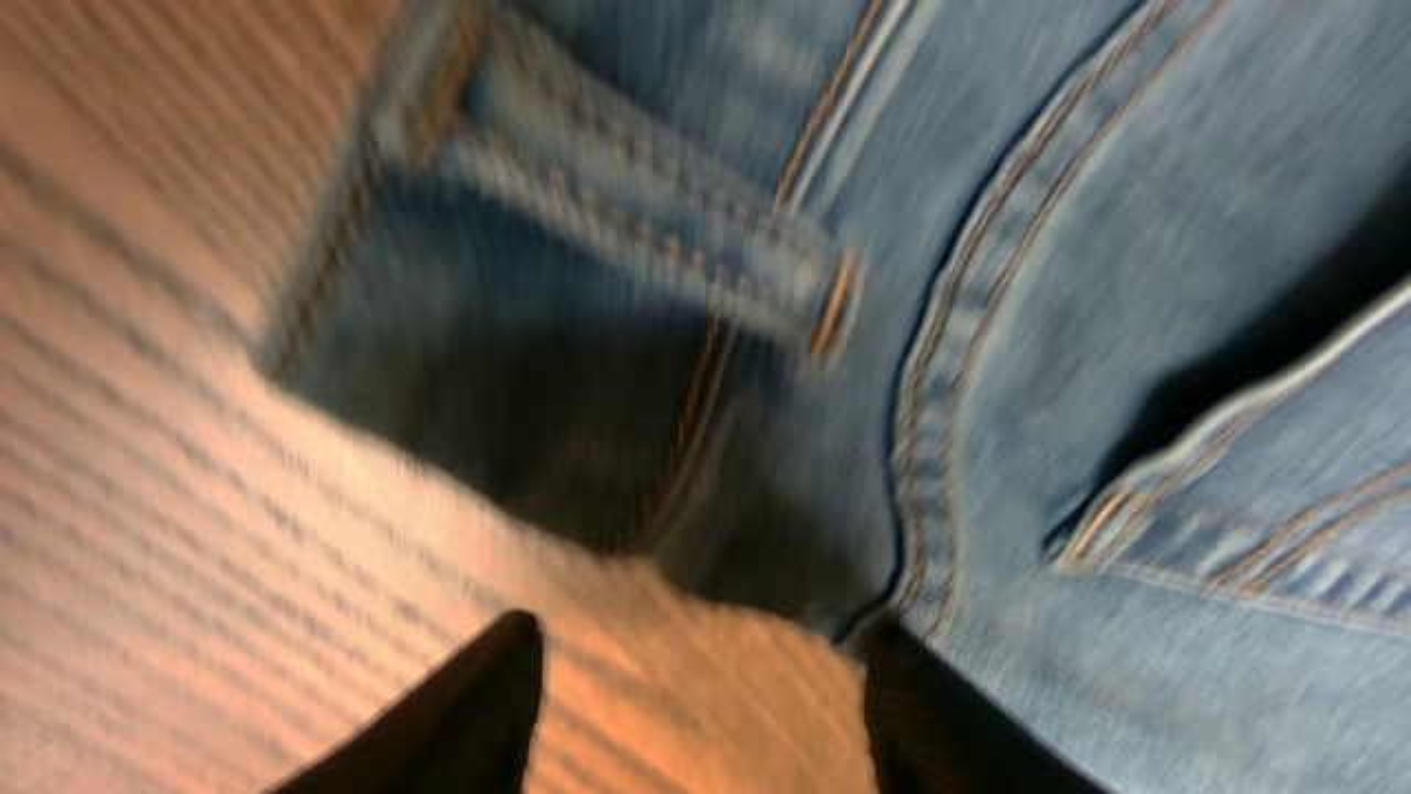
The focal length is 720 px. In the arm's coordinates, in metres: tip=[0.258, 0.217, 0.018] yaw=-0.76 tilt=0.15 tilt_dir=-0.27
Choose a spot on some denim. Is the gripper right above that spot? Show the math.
Denim: pixel (874, 298)
Spot straight below the gripper: (683, 555)
Error right in the image ≈ 0.024 m
Error up in the image ≈ 0.044 m
Image right, in the arm's axes = (cos(yaw), sin(yaw)) = (cos(-0.76), sin(-0.76)) = (0.725, -0.689)
Image up, in the arm's axes = (-sin(yaw), cos(yaw)) = (0.689, 0.725)
Move = error right × image right + error up × image up = 0.024 × (0.725, -0.689) + 0.044 × (0.689, 0.725) = (0.048, 0.015) m
Target = tip + move = (0.258, 0.217) + (0.048, 0.015) = (0.306, 0.232) m
Length of the move = √(0.048² + 0.015²) = 0.050 m
Lined up (within 0.02 m)? 0.050 ≥ 0.02, so no
